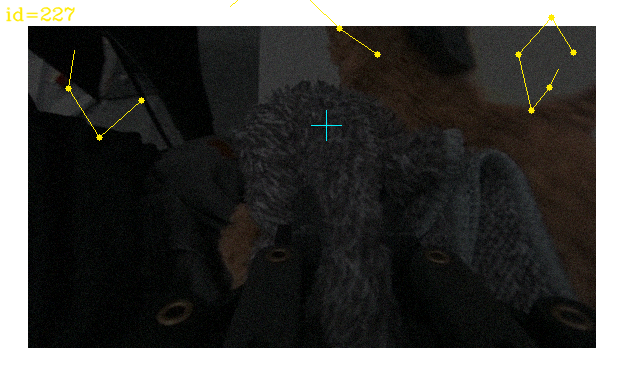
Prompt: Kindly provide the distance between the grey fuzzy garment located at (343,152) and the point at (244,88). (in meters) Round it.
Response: 1.18 m

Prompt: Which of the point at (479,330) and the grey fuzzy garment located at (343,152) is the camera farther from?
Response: the grey fuzzy garment located at (343,152)

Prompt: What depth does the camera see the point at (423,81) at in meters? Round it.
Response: 0.13 m

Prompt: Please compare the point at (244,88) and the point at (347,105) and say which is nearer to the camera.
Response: the point at (347,105)

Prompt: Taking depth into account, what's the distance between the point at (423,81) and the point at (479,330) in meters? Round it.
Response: 0.11 m

